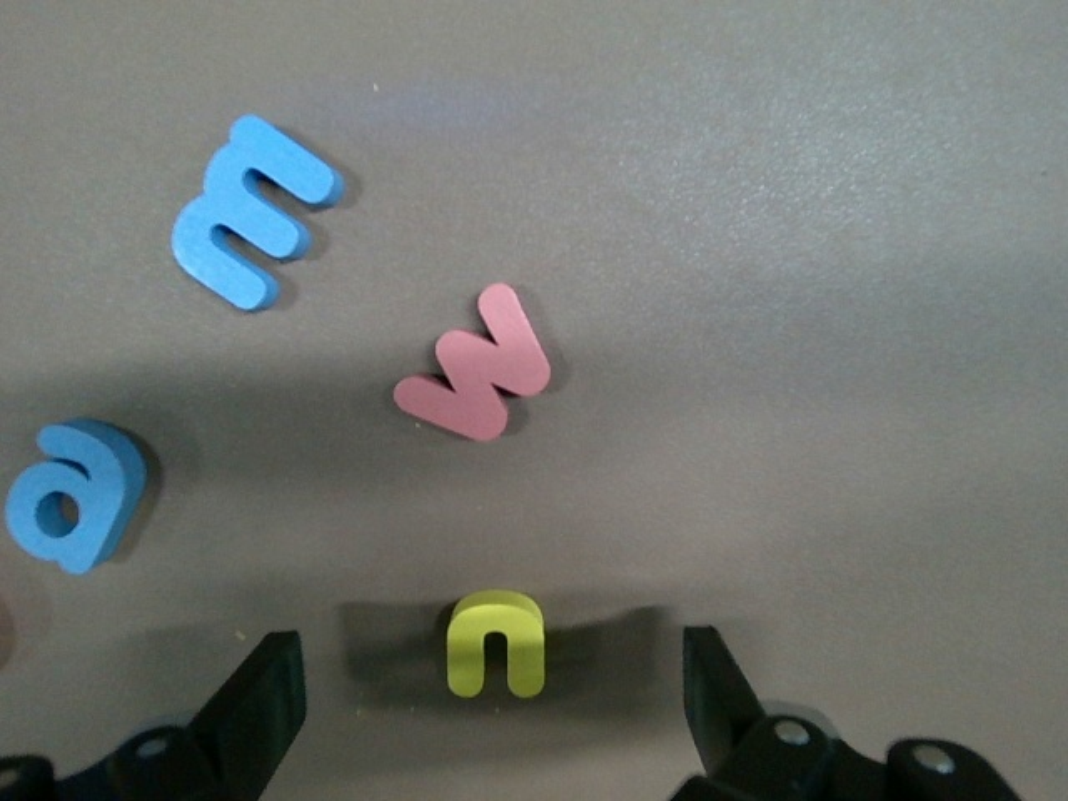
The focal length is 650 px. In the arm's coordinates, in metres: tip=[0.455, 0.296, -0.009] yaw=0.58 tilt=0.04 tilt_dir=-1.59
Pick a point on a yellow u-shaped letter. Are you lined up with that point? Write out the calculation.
Yellow u-shaped letter: pixel (506, 613)
Going straight down, the gripper lands at: (495, 638)
Error right in the picture: about 0.004 m
Error up in the picture: about 0.012 m
Picture right, in the arm's axes = (cos(yaw), sin(yaw)) = (cos(0.58), sin(0.58)) = (0.836, 0.548)
Picture up, in the arm's axes = (-sin(yaw), cos(yaw)) = (-0.548, 0.836)
Move = error right * picture right + error up * picture up = 0.004 * (0.836, 0.548) + 0.012 * (-0.548, 0.836) = (-0.003, 0.012) m
New position = tip + move = (0.455, 0.296) + (-0.003, 0.012) = (0.452, 0.308) m
Length of the move = sqrt((-0.003)^2 + 0.012^2) = 0.012 m
Lined up (within 0.02 m)? 0.012 < 0.02, so yes
